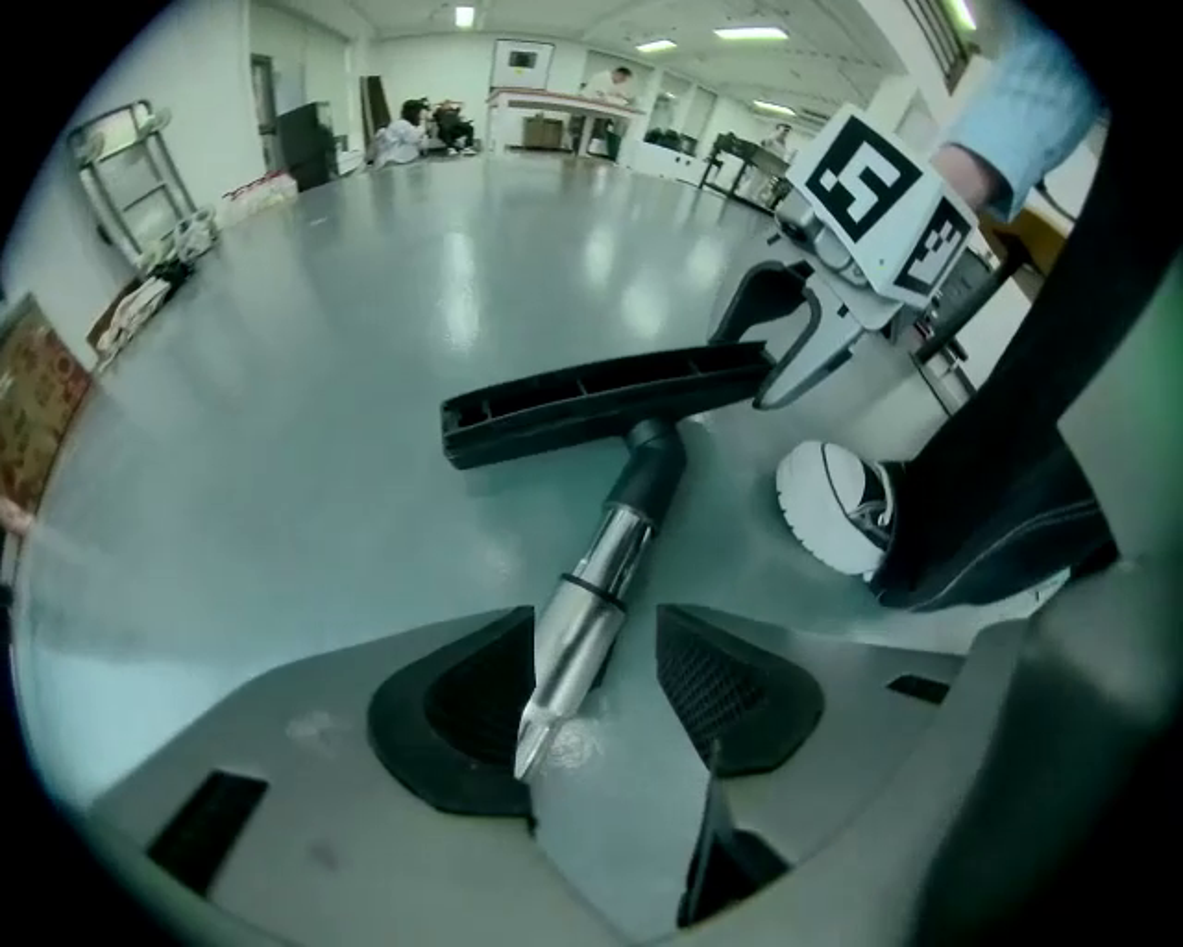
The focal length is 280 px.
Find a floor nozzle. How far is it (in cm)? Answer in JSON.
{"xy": [592, 398], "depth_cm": 16.2}
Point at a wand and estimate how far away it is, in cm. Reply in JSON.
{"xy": [588, 613], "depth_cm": 12.6}
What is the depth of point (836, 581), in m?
0.192
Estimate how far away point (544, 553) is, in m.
0.163
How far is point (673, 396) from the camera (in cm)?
17.5
